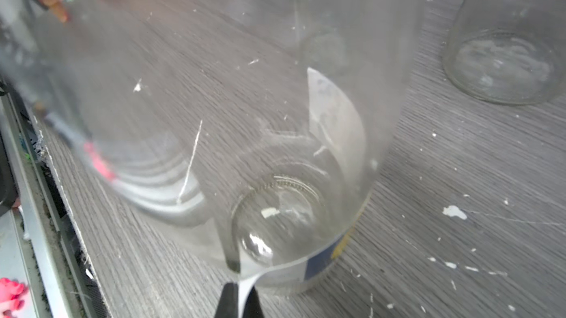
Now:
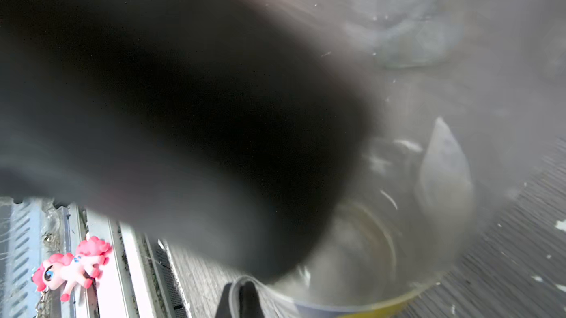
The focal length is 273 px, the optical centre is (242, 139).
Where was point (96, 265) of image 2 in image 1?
[7, 312]
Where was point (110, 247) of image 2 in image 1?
[25, 288]
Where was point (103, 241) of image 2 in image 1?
[15, 282]
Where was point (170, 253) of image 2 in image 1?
[100, 284]
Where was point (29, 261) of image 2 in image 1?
out of view
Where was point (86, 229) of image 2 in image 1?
out of view
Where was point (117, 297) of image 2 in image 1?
out of view
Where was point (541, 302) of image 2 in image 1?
[435, 279]
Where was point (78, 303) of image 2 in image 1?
out of view
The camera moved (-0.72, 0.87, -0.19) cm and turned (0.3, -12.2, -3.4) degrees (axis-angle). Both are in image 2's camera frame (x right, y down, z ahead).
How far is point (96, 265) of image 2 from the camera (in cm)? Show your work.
Match in image 1: (7, 312)
Lens distortion: small, but non-square pixels can throw off triangulation
Estimated depth ≈ 21.6 cm
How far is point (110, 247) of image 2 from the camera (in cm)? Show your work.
Match in image 1: (25, 288)
Lens distortion: small, but non-square pixels can throw off triangulation
Estimated depth ≈ 22.3 cm
